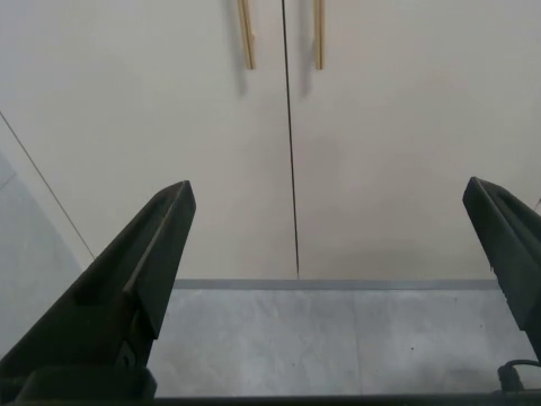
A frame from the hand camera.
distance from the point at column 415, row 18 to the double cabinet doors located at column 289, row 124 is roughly 19 centimeters
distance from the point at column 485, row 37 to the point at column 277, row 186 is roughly 31 centimeters
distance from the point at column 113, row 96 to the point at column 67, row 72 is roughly 5 centimeters
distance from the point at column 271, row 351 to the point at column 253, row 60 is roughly 55 centimeters
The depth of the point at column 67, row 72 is 46 centimeters.
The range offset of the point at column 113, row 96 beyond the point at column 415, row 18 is 9 centimeters.
